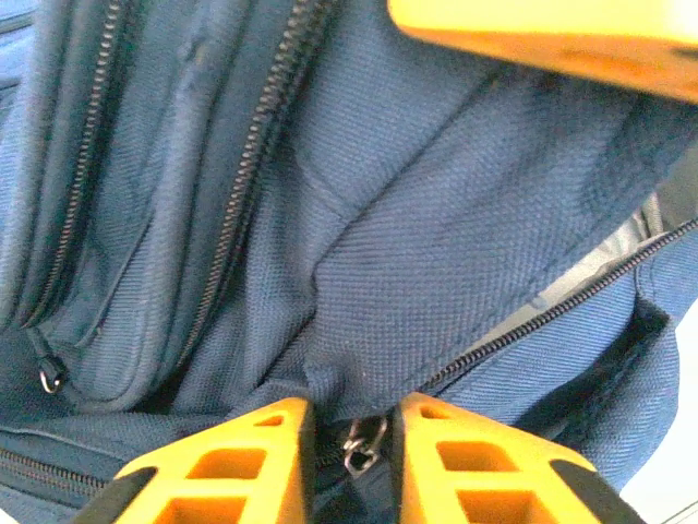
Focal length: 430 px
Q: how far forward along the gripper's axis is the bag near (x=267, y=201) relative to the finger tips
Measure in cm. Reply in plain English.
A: The gripper's remaining advance to be level with the bag near (x=267, y=201) is 1.2 cm.
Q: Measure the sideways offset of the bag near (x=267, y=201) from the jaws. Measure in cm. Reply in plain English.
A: The left/right gap between the gripper fingers and the bag near (x=267, y=201) measures 1.6 cm left.
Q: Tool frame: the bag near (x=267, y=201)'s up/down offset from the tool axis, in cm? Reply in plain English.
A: According to the wrist camera, the bag near (x=267, y=201) sits relative to the claw's center line at 4.5 cm up.
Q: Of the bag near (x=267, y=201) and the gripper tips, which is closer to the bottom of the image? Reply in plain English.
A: The gripper tips are closer to the bottom edge than the bag near (x=267, y=201).
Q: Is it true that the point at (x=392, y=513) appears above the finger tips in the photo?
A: No.
